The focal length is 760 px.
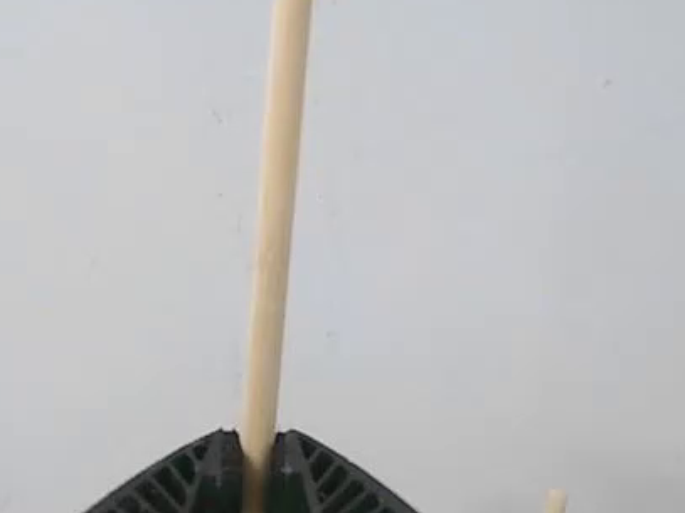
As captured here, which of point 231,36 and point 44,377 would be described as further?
point 44,377

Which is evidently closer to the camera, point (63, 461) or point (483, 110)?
point (483, 110)

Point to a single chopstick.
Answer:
(278, 148)

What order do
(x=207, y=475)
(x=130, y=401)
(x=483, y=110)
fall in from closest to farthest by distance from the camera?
(x=207, y=475), (x=483, y=110), (x=130, y=401)

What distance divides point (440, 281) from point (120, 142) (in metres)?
0.153

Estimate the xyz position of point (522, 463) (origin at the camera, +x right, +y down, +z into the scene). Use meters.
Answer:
(0.085, 0.098, 0.365)

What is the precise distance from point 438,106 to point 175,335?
17.0 centimetres

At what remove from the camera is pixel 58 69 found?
0.327 metres

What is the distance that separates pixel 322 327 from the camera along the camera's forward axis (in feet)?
1.173

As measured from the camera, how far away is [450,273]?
0.330m

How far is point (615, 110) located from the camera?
0.293 m

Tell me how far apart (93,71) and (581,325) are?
9.14 inches

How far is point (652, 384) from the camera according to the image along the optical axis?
333 mm

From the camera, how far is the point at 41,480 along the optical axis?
0.448 meters

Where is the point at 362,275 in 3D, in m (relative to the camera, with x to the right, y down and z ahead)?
(0.009, 0.008, 0.339)

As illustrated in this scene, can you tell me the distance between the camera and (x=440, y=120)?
1.001ft

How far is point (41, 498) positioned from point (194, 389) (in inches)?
5.93

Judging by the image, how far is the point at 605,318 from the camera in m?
0.325
